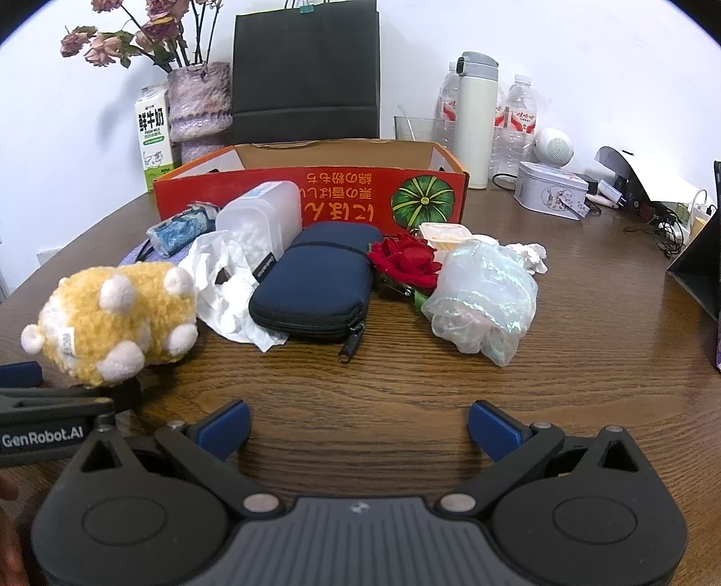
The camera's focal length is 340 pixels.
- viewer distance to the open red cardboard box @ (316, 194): 11.3 inches
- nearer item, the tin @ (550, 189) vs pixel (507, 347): Pixel (507, 347)
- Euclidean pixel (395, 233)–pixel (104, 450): 11.6 inches
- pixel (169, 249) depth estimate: 9.8 inches
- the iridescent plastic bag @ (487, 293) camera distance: 6.3 inches
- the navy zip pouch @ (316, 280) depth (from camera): 7.8 inches
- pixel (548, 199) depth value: 16.2 inches
